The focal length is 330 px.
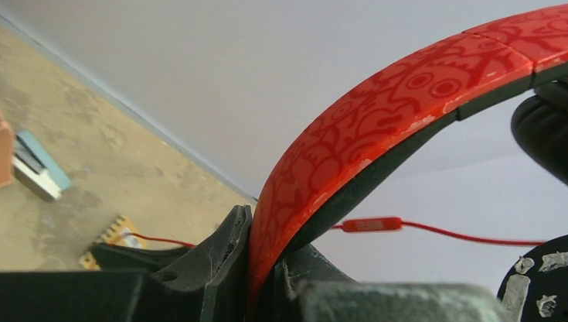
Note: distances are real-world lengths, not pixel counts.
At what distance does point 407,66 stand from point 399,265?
2.641 feet

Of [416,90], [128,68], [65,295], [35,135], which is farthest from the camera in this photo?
[128,68]

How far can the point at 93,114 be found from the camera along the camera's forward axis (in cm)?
58.4

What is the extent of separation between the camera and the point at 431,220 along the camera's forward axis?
0.815 meters

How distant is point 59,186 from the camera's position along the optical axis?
0.481 metres

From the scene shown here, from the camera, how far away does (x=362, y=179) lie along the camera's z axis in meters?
0.079

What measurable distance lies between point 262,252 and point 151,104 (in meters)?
0.647

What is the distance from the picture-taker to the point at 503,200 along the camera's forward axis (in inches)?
30.07

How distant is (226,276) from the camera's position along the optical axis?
0.246ft

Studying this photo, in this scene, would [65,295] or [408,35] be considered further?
[408,35]

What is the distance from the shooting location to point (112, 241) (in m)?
0.554

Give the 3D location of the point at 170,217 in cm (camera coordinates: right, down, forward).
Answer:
(-23.9, 11.9, 69.6)

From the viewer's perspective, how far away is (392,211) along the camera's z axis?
2.847 feet

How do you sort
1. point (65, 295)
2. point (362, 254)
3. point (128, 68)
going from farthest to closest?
point (362, 254), point (128, 68), point (65, 295)

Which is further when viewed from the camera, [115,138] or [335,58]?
[115,138]

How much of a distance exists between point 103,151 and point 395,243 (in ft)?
2.238

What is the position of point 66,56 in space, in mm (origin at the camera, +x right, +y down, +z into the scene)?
(-372, -178, 556)

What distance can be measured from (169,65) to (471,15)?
48.2 cm

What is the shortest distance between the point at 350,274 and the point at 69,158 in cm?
66.5

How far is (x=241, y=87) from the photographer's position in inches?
24.25

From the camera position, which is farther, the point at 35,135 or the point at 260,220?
the point at 35,135

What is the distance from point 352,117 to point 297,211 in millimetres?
26

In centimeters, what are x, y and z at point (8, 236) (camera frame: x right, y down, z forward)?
(-36.8, 10.0, 43.6)
